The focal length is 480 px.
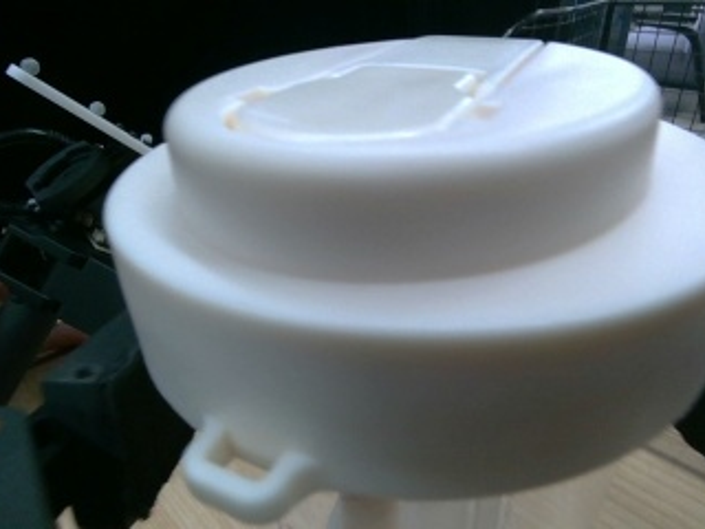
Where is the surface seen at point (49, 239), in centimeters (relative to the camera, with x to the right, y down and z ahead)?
(-12.3, -1.0, 20.4)

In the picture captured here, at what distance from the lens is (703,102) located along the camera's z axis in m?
2.779

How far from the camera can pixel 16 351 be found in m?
0.223

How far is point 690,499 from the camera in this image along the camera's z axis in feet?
0.607

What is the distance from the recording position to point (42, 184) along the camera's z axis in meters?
0.219

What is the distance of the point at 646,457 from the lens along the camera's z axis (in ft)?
0.666

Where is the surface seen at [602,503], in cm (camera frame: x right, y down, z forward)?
(10.3, 9.8, 18.8)

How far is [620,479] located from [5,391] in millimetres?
276

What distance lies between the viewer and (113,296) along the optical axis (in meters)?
0.214

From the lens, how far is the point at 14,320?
21.9 cm

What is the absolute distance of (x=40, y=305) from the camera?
0.210 metres

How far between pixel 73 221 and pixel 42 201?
0.55 inches

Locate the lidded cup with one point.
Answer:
(430, 274)
